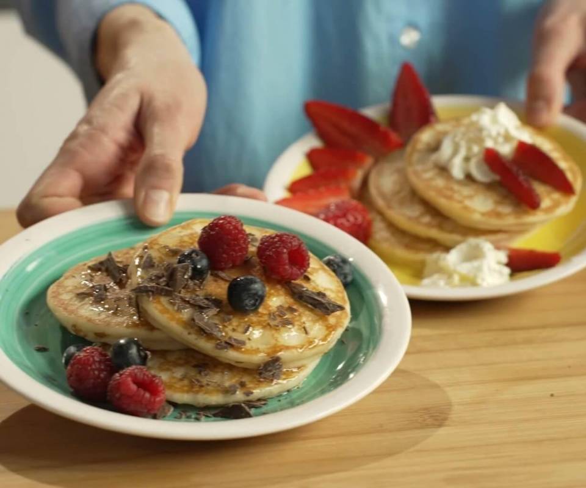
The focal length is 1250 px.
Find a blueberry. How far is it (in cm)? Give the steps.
Position in the image: (246, 293)
Edges: (227, 299), (266, 288)
Span in pixels = √((266 - 227)² + (299 - 288)²) = 41 px
True span ≈ 1.5 cm
Distance = focal length · true span / span in pixels = 1250 · 1.5 / 41 = 45.7 cm
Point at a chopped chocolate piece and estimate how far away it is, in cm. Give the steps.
Position in the image: (314, 299)
Edges: (285, 284), (339, 311)
Span in pixels = √((339 - 285)² + (311 - 284)²) = 60 px
True span ≈ 2.4 cm
Distance = focal length · true span / span in pixels = 1250 · 2.4 / 60 = 50.0 cm
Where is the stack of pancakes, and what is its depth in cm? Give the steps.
Position in the image: (203, 319)
Edges: (49, 290), (332, 346)
Span in pixels = √((332 - 49)² + (346 - 290)²) = 288 px
True span ≈ 11.3 cm
Distance = focal length · true span / span in pixels = 1250 · 11.3 / 288 = 49.0 cm
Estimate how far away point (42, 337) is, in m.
0.508
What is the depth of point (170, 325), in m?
0.478
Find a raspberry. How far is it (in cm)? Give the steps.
Position in the image: (137, 391)
Edges: (108, 385), (164, 398)
Span in pixels = √((164 - 108)² + (398 - 385)²) = 57 px
True span ≈ 2.1 cm
Distance = focal length · true span / span in pixels = 1250 · 2.1 / 57 = 46.1 cm
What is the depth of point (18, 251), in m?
0.528
